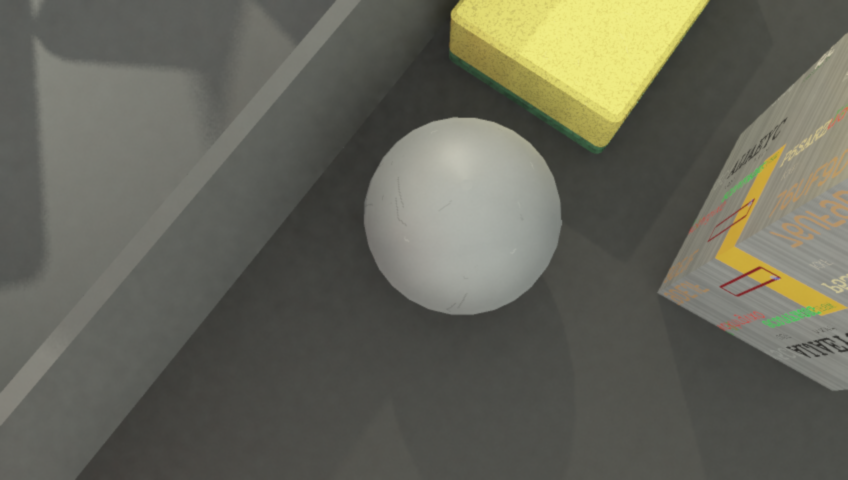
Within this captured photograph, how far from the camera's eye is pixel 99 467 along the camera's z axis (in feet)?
0.865

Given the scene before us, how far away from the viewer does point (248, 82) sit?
0.298m

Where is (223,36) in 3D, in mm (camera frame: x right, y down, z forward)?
(-83, -84, 303)

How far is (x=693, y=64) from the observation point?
301 millimetres

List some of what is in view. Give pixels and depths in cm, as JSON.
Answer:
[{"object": "ball", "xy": [462, 216], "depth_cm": 21.7}]

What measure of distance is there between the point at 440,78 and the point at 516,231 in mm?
103

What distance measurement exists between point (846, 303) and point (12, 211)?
0.289 metres

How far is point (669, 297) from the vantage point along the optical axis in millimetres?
274

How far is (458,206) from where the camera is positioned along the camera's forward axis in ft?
0.714

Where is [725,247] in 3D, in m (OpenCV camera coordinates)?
(0.088, 0.002, 0.215)

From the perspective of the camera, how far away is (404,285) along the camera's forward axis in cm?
23.6

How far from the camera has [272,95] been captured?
0.714 ft

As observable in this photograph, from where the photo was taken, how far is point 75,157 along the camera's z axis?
290mm

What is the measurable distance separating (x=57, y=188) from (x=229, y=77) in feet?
0.261

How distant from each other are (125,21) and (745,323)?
0.882ft

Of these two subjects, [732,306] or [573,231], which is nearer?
[732,306]

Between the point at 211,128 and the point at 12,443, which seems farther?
the point at 211,128

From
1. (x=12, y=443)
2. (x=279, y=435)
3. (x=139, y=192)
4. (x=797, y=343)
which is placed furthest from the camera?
(x=139, y=192)
